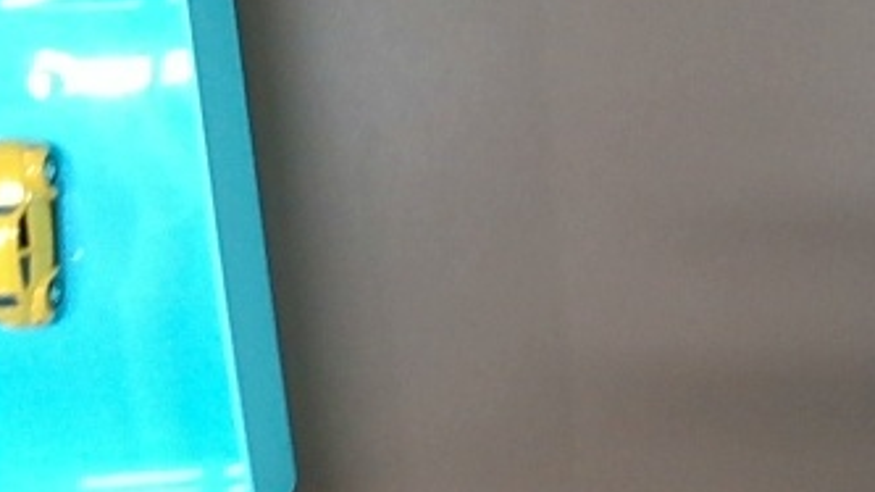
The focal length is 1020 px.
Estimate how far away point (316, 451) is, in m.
0.591
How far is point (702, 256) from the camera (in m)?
0.562
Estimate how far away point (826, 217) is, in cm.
55.5
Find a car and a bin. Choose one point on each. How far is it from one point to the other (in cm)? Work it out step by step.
Car: pixel (9, 235), depth ≈ 54.5 cm
Bin: pixel (240, 230), depth ≈ 52.6 cm
Difference across the image ≈ 13.0 cm
Depth difference = 54.5 − 52.6 = 1.9 cm
Distance = √(difference across the image² + depth difference²) = √(13.0² + 1.9²) = 13.1 cm
